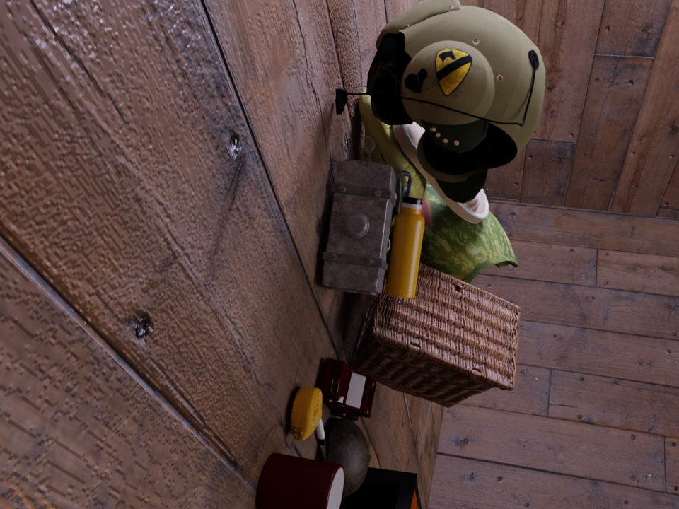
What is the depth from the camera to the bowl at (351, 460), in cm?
100.6
